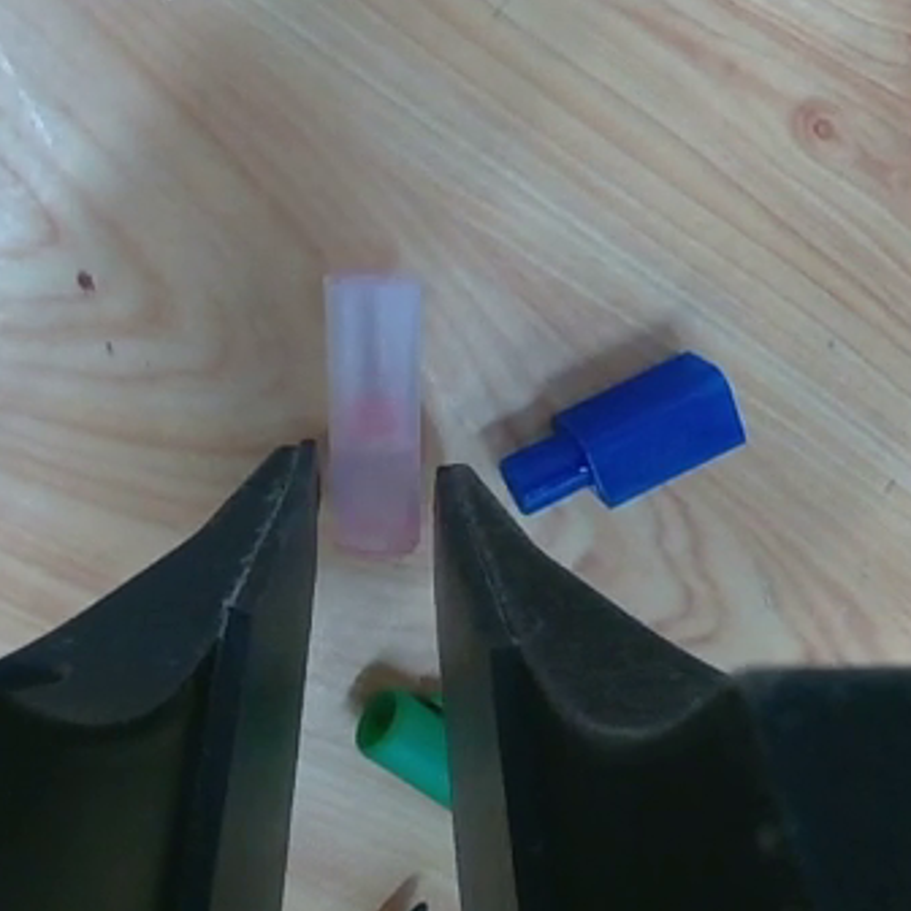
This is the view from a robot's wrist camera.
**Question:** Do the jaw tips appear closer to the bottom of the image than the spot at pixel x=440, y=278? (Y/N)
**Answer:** Y

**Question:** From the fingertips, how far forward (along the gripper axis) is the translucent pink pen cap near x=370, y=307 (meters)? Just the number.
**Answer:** 0.015

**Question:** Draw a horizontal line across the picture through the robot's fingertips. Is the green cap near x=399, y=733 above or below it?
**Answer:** below

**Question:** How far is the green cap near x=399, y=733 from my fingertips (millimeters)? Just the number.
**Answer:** 39

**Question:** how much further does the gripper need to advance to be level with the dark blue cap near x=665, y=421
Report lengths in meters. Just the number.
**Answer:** 0.005

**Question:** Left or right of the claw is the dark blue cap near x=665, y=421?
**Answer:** right

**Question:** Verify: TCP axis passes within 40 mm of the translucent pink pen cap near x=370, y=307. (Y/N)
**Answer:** Y

